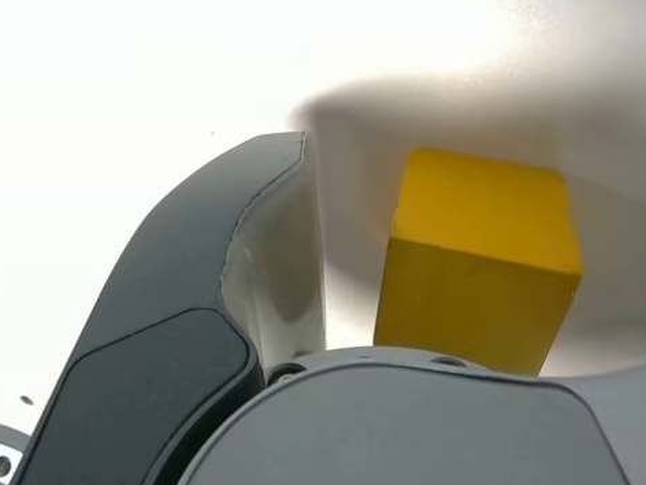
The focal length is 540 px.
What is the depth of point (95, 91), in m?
0.168
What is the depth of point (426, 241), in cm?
11.4
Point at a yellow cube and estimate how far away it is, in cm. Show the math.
Position in the image: (482, 256)
Endpoints: (387, 246), (580, 279)
Apparent size = sqrt((580 - 387)**2 + (279 - 246)**2) = 196 px
Actual size ~ 4.0 cm
Distance from the camera = focal length * actual size / apparent size = 540 * 4.0 / 196 = 11.0 cm
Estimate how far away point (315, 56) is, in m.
0.141
